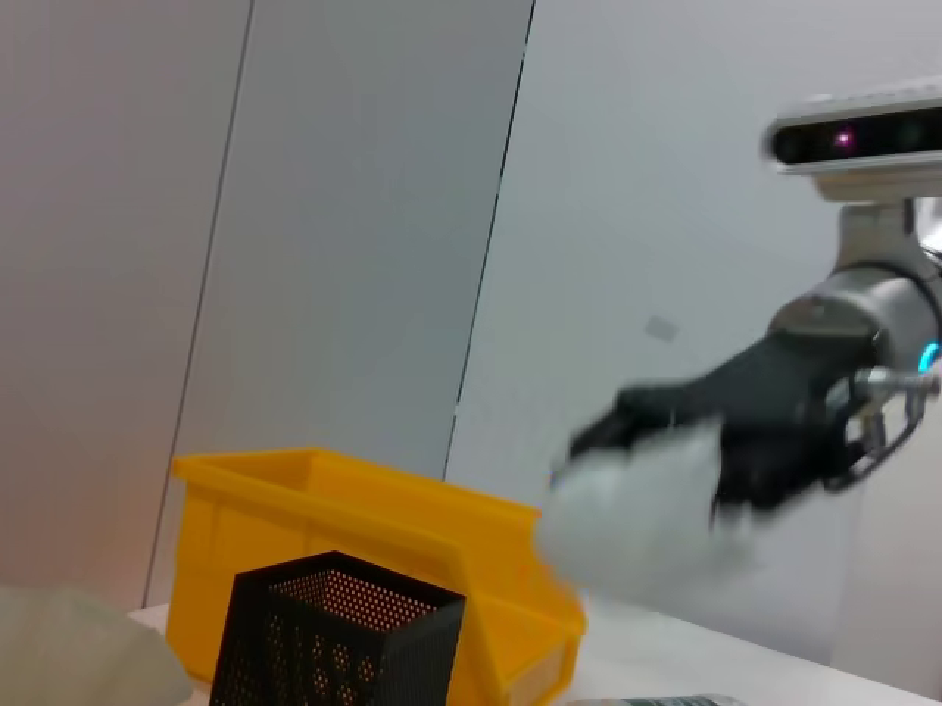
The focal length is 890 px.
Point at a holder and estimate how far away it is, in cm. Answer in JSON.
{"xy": [331, 631], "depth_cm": 32.6}
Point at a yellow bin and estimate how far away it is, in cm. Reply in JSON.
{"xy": [384, 552], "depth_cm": 44.9}
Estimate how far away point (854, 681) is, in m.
0.730
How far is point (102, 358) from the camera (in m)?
0.530
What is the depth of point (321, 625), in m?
0.328
